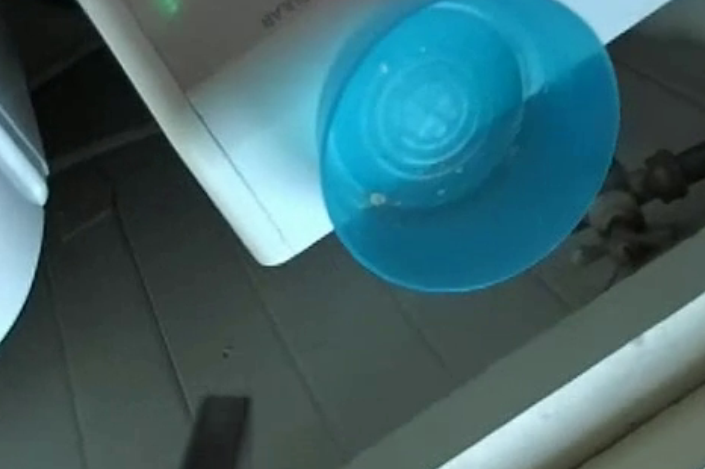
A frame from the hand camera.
Can I get the width of the blue cup? Tell me briefly.
=> Roughly 120 millimetres.
please estimate depth for the blue cup
Tell me briefly.
=> 446 millimetres, roughly.
